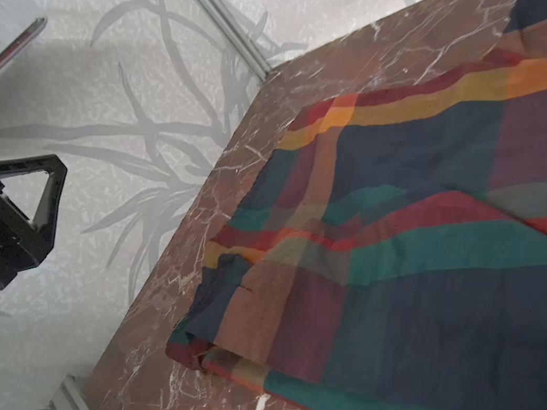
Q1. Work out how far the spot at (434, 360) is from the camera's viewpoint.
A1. around 20.5 cm

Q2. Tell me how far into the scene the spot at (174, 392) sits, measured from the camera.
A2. around 42.2 cm

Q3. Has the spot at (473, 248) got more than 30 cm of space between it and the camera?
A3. no

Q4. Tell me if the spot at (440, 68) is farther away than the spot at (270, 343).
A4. yes

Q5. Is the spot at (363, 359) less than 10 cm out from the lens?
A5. no

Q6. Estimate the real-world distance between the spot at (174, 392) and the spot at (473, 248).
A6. around 36.9 cm

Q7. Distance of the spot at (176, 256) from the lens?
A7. around 62.9 cm

